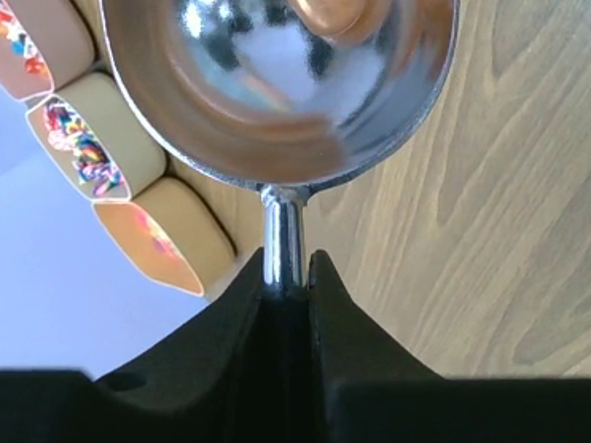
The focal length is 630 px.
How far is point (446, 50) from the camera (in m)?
0.106
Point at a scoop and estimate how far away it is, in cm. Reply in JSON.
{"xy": [284, 112], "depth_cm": 10.8}
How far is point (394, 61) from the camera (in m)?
0.106
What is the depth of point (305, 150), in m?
0.108
